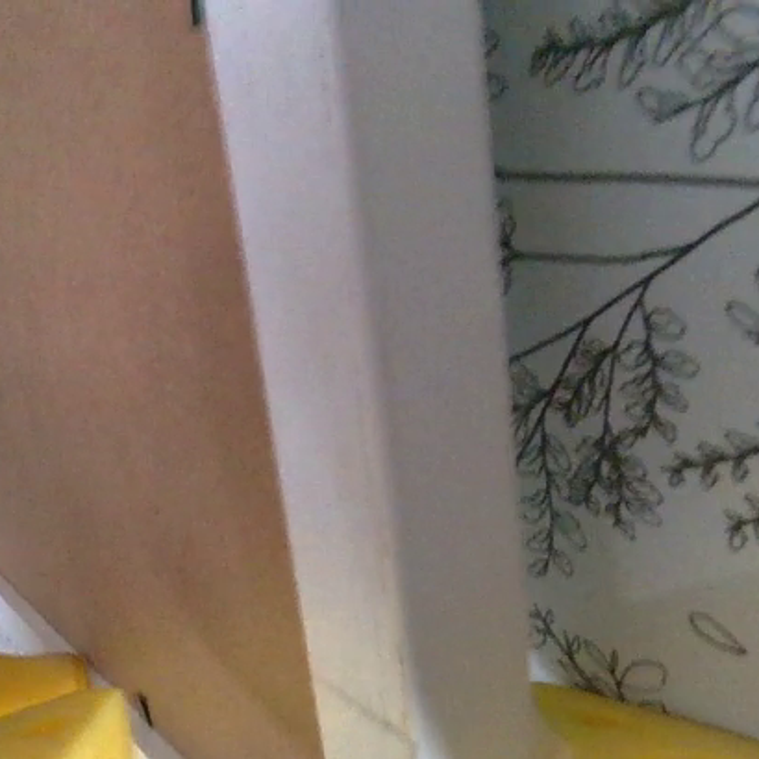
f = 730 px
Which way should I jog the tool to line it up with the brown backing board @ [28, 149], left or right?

Left.

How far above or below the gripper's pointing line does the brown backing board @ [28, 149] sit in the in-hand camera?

Up: 6.5 cm.

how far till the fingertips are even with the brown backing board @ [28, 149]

Approximately 7.5 cm.

